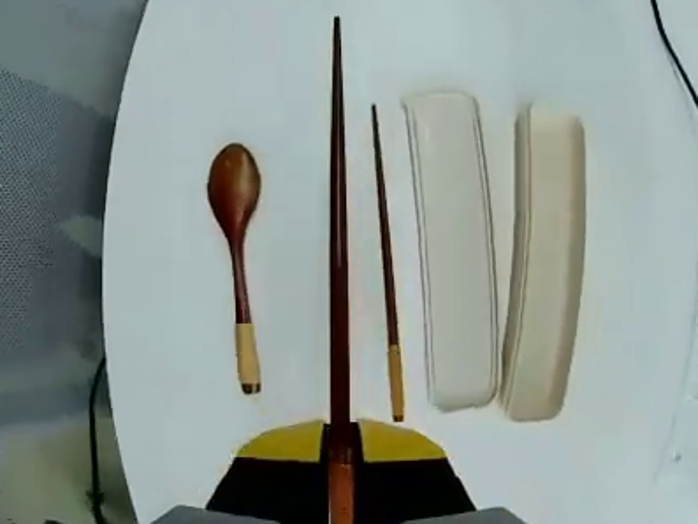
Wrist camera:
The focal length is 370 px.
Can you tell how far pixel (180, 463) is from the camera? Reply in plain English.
The distance between the lens and pixel (180, 463) is 26.7 cm.

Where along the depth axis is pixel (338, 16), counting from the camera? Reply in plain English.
In this image, the depth of pixel (338, 16) is roughly 25.6 cm.

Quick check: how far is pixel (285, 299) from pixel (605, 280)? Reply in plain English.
Pixel (285, 299) and pixel (605, 280) sit about 26.1 cm from each other.

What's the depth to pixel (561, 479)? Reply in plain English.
Pixel (561, 479) lies at roughly 26.4 cm from the camera.

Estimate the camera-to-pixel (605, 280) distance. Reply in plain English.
Along the camera's viewing axis, pixel (605, 280) is 25.9 cm out.

